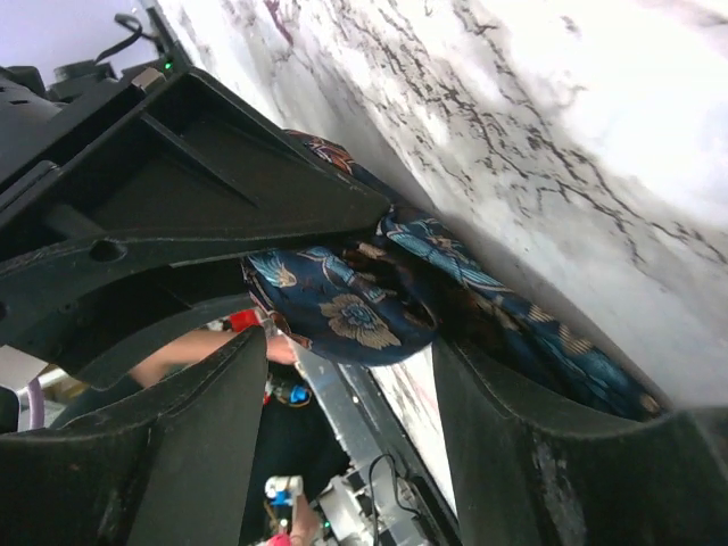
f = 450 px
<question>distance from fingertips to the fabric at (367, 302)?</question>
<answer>25 mm.</answer>
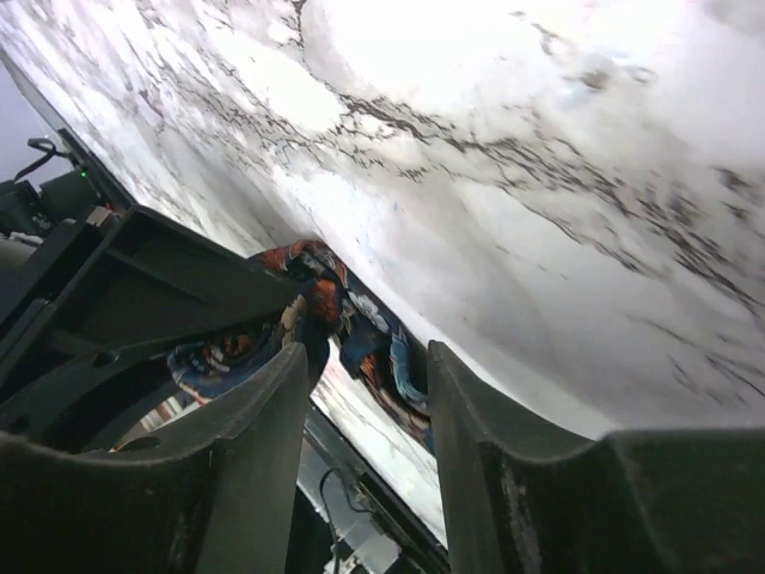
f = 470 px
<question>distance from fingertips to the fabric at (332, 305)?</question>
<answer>57 mm.</answer>
